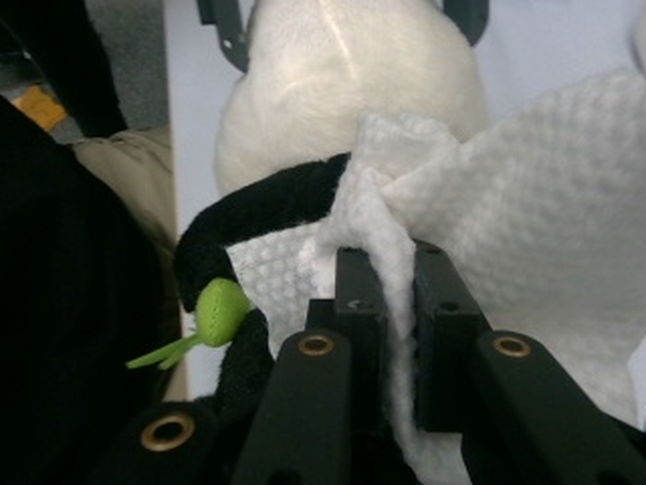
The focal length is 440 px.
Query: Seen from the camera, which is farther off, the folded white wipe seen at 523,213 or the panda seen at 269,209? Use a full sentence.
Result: Given the folded white wipe seen at 523,213 and the panda seen at 269,209, the farther one from the lens is the panda.
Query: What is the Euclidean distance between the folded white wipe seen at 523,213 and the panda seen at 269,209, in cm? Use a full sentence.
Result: The vector from the folded white wipe seen at 523,213 to the panda seen at 269,209 has a length of 8.1 cm.
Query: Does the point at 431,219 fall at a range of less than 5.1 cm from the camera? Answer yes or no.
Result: No
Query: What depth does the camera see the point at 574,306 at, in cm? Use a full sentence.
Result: The point at 574,306 appears at a camera distance of 10.0 cm.
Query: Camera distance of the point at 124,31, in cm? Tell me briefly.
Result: The point at 124,31 is at a depth of 125.8 cm.
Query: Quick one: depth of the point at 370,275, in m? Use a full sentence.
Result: The z-distance from the camera to the point at 370,275 is 0.090 m.
